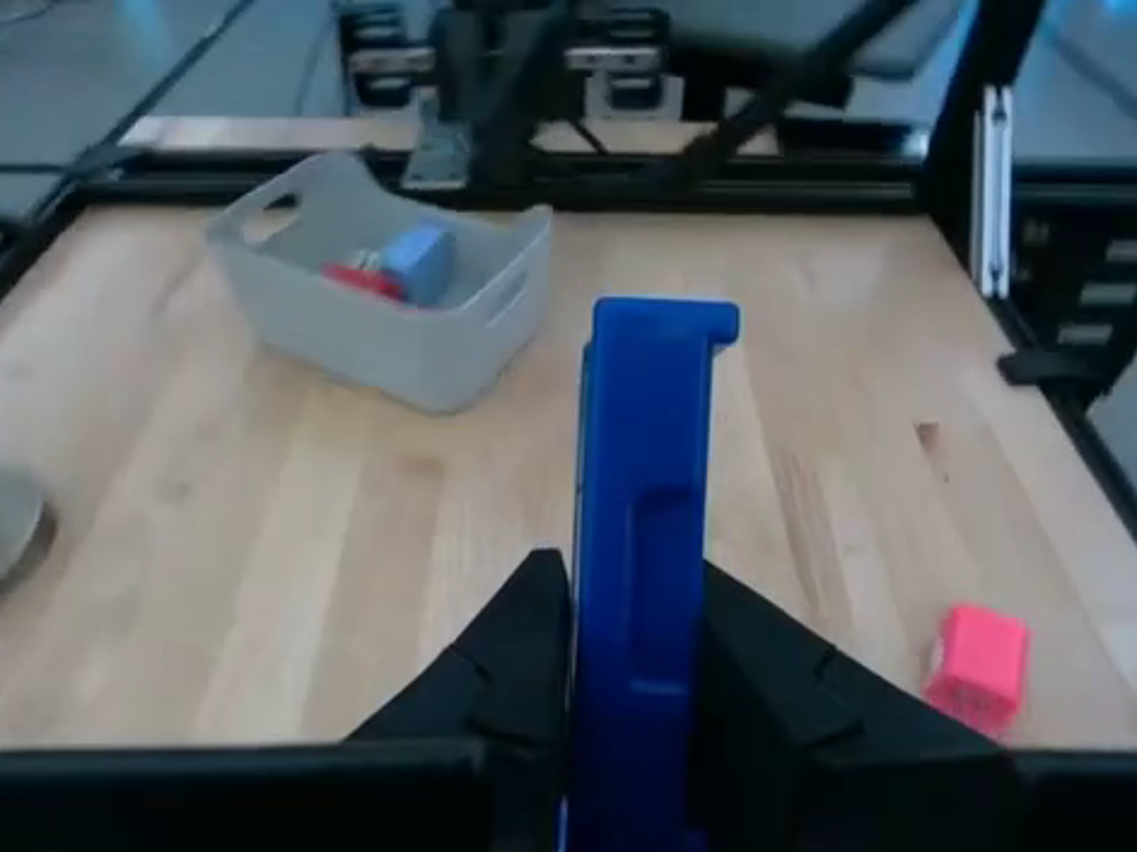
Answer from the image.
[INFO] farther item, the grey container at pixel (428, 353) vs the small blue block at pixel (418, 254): The small blue block
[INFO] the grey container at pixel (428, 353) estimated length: 223 mm
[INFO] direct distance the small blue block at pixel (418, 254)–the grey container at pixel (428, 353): 128 mm
